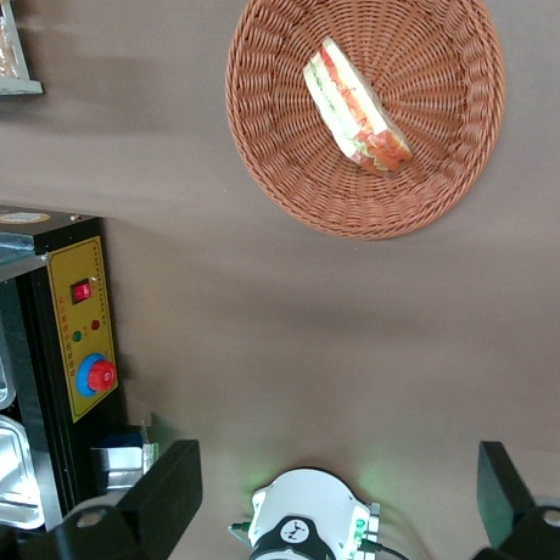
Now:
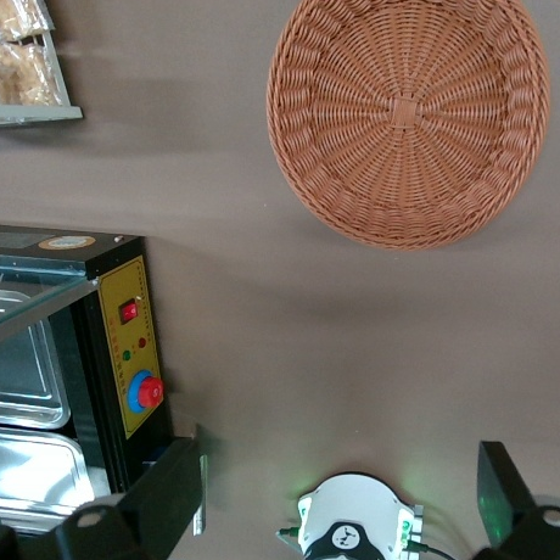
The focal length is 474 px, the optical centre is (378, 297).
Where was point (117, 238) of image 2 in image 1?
[73, 216]
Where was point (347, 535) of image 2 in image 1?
[296, 529]
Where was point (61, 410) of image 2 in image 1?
[6, 391]
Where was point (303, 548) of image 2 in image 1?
[253, 542]
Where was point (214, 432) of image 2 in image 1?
[169, 422]
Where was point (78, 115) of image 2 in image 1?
[38, 89]
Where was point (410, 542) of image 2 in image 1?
[365, 541]
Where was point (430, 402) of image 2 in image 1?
[387, 397]
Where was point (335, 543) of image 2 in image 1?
[283, 537]
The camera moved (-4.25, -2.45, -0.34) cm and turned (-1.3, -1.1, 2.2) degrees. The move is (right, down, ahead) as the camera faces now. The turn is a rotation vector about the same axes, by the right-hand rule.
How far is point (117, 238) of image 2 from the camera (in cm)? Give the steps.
Match in image 1: (73, 216)
Lens distortion: small
Without the rotation = (73, 216) rotated by (1.3, 1.1, -2.2) degrees = (82, 217)
Shift in x = 82 - 117 = -35 px
Pixels from centre = 82 - 378 = -296 px
Depth = (focal length · move right - pixels from centre · move ahead) / shift = (474 · (-4.25) - (-296) · (-0.34)) / (-35) = (-2014.5 - 100.64) / (-35) = -2115.14 / (-35) = 60.4 cm
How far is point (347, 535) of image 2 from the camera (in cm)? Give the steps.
Match in image 1: (296, 529)
Lens distortion: small
Without the rotation = (296, 529) rotated by (1.3, 1.1, -2.2) degrees = (315, 518)
Shift in x = 315 - 347 = -32 px
Pixels from centre = 315 - 378 = -63 px
Depth = (focal length · move right - pixels from centre · move ahead) / shift = (474 · (-4.25) - (-63) · (-0.34)) / (-32) = (-2014.5 - 21.42) / (-32) = -2035.92 / (-32) = 63.6 cm
